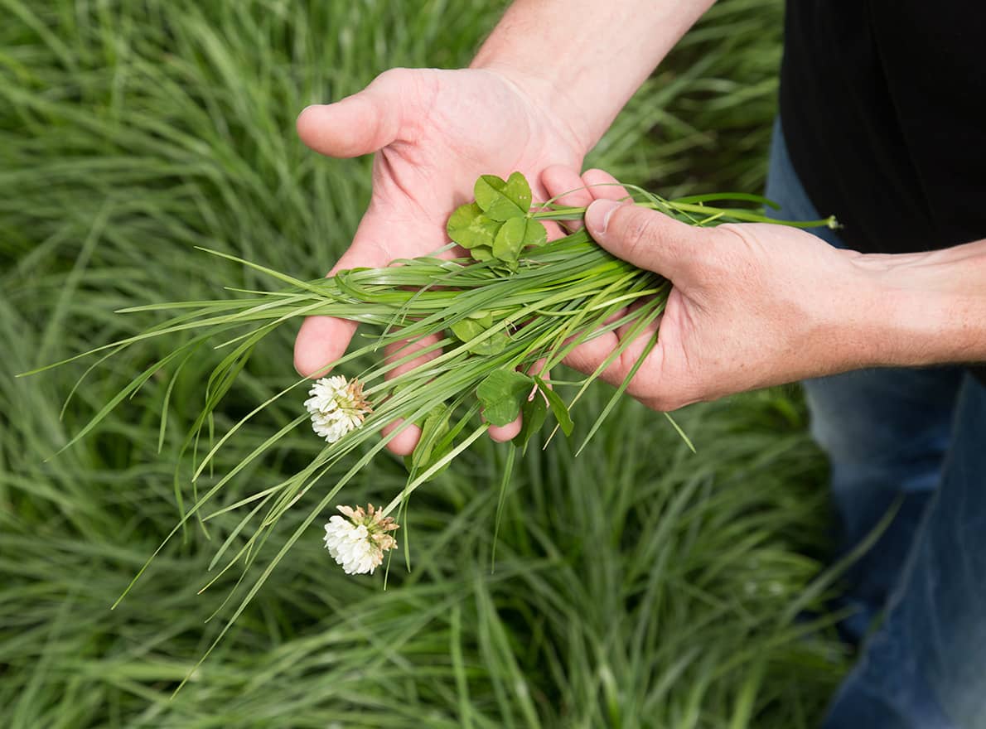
[request] Find the depth of the cut grass bundle at x=439, y=321.
[reply] Looks like 57.8 cm.
[request] What size is the cut grass bundle at x=439, y=321 along its longest edge?
[reply] 38.0 cm end to end.
